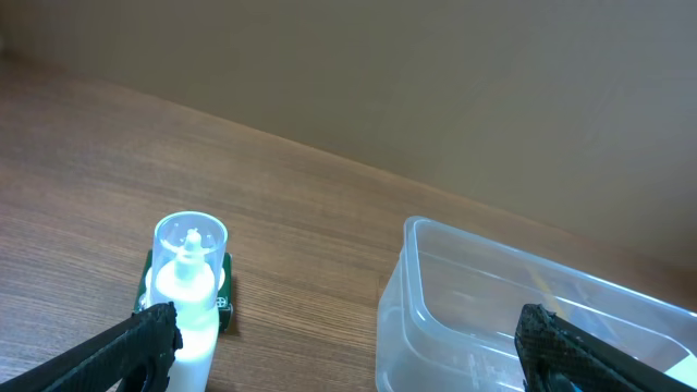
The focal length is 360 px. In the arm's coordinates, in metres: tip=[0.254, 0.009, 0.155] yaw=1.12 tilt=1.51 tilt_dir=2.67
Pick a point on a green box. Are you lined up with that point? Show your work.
Green box: at (225, 310)
Where the gripper would land if lowered straight down: below the image
Gap right in the image ≈ -0.045 m
Gap up in the image ≈ 0.117 m
Image right, in the arm's axes = (cos(yaw), sin(yaw)) = (cos(1.12), sin(1.12)) = (0.436, 0.900)
Image up, in the arm's axes = (-sin(yaw), cos(yaw)) = (-0.900, 0.436)
Move = gap right × image right + gap up × image up = -0.045 × (0.436, 0.900) + 0.117 × (-0.900, 0.436) = (-0.125, 0.011) m
Goal = tip + move = (0.254, 0.009) + (-0.125, 0.011) = (0.129, 0.020) m
Length of the move = √((-0.125)² + 0.011²) = 0.125 m
Lined up (within 0.02 m)? 0.125 ≥ 0.02, so no
